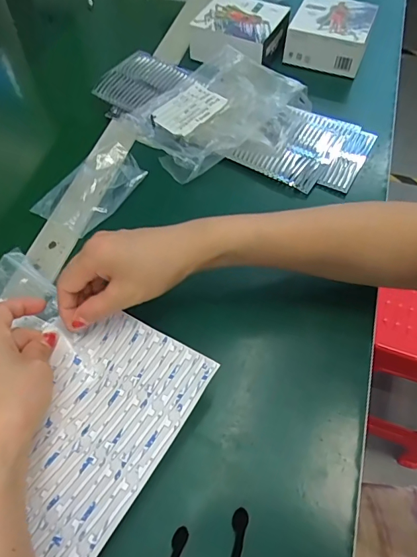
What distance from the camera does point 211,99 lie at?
1.711 feet

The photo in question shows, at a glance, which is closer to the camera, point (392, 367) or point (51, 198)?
point (51, 198)

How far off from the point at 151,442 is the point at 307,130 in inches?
17.02

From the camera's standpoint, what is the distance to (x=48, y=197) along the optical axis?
46.7 cm

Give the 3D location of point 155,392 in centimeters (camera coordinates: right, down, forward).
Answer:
(-4.0, 8.6, 31.4)

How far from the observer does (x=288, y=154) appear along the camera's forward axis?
495 mm

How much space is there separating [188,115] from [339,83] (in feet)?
0.782

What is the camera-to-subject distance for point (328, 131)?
1.788 feet

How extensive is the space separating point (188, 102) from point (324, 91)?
21.5cm

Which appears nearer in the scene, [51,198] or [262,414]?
[262,414]

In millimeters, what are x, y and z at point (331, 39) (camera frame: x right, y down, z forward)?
(160, -309, 562)

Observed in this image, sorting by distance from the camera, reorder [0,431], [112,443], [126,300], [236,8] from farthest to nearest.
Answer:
[236,8]
[126,300]
[112,443]
[0,431]

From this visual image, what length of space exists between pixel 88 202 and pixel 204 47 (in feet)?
0.963

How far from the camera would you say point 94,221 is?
0.436m

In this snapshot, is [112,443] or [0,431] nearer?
[0,431]

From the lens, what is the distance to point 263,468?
0.316 m

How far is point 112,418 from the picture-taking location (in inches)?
12.25

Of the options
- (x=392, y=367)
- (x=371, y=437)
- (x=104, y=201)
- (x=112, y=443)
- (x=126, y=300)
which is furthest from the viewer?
(x=371, y=437)

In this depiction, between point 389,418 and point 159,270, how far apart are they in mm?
1004

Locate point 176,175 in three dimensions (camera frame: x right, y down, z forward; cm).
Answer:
(-3.6, -11.6, 48.5)

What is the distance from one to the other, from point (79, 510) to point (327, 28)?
0.617m

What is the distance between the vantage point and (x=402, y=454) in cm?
100.6

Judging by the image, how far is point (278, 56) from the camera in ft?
1.986
